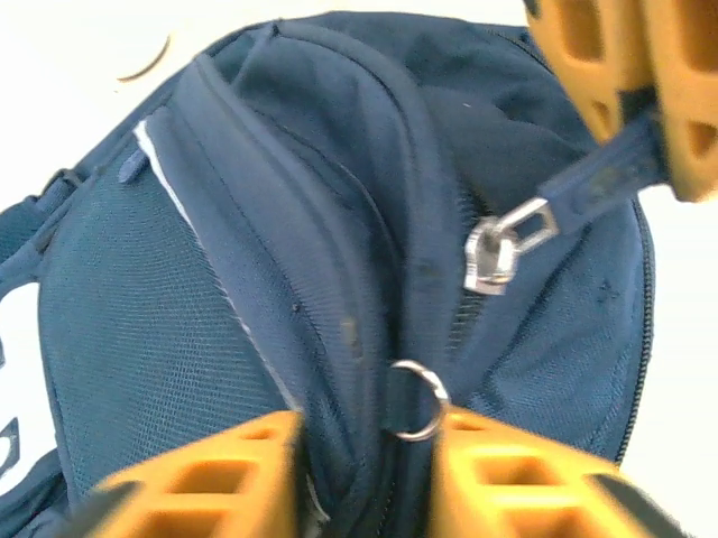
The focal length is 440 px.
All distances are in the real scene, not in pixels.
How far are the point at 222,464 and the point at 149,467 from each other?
0.44 inches

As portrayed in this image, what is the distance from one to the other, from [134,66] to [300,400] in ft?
1.296

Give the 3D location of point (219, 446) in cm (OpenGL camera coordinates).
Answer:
(-2.3, -3.0, -7.3)

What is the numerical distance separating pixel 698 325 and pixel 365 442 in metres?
0.182

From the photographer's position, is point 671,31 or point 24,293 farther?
point 24,293

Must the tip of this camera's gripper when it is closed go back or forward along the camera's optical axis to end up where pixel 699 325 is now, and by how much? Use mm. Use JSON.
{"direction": "forward", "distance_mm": 93}

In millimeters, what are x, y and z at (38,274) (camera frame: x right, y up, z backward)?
(-172, -4, -235)

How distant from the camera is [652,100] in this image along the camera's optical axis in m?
0.066

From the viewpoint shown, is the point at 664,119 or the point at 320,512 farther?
the point at 320,512

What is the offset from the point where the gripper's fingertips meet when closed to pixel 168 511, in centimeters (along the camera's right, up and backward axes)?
(-2.6, 0.1, 3.5)

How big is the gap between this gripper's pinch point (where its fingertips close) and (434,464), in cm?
2.3

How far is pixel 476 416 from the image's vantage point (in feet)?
0.267

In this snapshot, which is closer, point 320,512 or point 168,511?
point 168,511

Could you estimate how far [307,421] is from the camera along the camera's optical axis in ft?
0.281

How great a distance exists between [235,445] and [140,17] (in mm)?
406

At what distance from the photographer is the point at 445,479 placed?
0.065m

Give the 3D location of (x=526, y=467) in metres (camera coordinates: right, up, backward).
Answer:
(0.028, -0.033, -0.070)

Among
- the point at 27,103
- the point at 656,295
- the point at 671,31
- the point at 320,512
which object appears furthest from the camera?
the point at 27,103

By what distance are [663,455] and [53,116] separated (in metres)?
0.520

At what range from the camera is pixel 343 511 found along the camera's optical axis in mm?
81

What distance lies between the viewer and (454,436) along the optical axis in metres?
0.075

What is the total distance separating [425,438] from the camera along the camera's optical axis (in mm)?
79

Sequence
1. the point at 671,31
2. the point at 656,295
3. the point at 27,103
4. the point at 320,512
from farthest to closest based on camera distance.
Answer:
the point at 27,103 > the point at 656,295 > the point at 320,512 > the point at 671,31

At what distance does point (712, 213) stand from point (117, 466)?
27.3cm

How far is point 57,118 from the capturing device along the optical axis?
1.328ft

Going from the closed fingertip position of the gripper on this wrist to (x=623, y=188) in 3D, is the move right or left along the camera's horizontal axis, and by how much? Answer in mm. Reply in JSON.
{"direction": "right", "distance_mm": 43}

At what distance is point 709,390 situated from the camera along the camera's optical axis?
0.178m
